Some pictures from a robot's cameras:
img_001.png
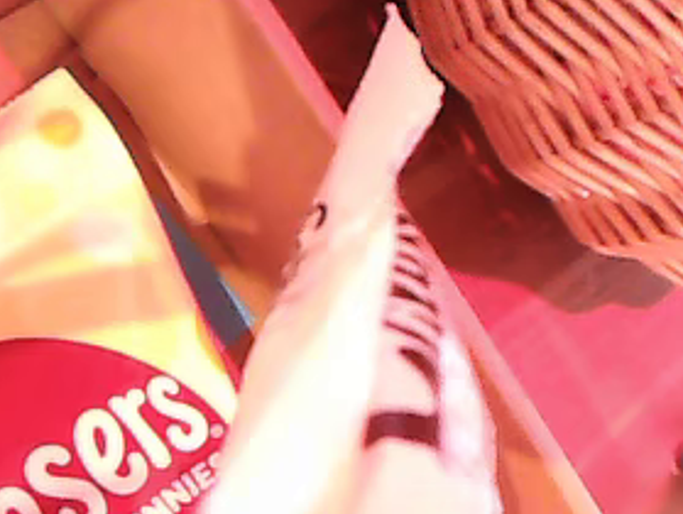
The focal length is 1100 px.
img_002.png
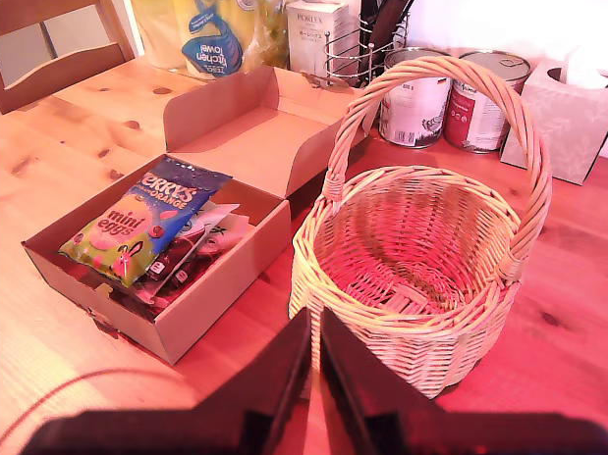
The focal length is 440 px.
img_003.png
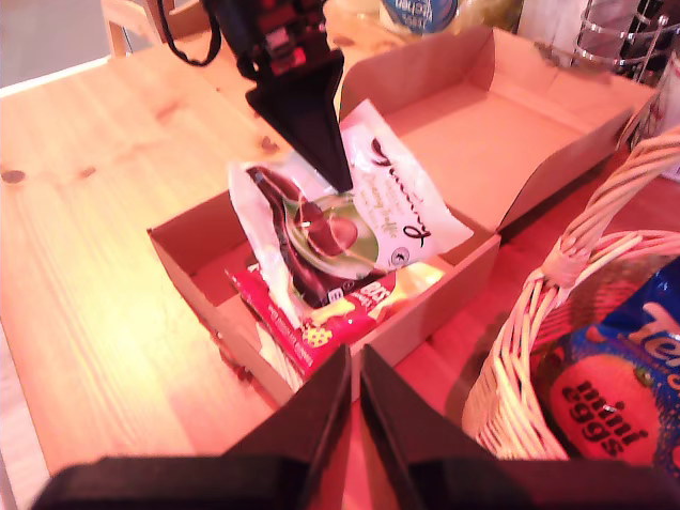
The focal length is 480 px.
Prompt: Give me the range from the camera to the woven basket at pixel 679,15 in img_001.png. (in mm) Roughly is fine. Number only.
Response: 211

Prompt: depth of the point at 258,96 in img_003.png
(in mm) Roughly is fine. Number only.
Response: 276

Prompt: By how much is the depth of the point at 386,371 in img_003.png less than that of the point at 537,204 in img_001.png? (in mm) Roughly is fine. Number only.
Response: 199

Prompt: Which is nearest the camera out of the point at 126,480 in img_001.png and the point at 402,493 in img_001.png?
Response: point at 402,493 in img_001.png

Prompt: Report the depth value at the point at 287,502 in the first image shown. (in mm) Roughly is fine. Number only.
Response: 95

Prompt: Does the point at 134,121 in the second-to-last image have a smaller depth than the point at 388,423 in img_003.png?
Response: No.

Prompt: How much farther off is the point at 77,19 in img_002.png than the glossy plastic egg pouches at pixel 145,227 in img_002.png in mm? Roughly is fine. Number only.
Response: 584

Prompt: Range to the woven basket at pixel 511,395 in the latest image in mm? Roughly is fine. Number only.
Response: 223

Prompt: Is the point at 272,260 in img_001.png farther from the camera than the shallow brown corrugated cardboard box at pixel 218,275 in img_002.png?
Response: No.

